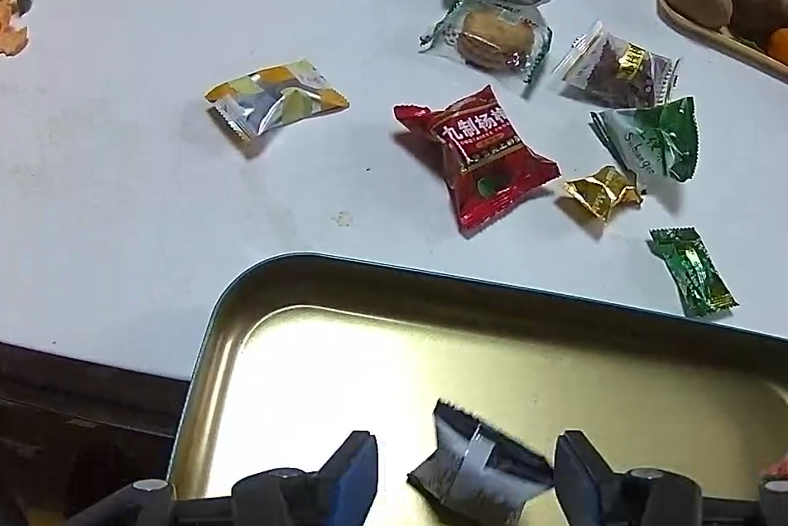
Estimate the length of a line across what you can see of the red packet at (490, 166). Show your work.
Physical span ≈ 6.5 cm
Endpoints: (453, 102), (513, 205)
Span in pixels = √((513 − 453)² + (205 − 102)²) = 119 px
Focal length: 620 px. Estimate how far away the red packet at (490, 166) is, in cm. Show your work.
Depth = focal length × physical span / span in pixels = 620 × 6.5 / 119 = 33.9 cm
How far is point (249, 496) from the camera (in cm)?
9.3
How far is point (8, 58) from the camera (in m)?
0.323
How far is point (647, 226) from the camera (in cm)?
35.0
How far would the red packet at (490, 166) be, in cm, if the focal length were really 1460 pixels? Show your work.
Depth = focal length × physical span / span in pixels = 1460 × 6.5 / 119 = 79.7 cm
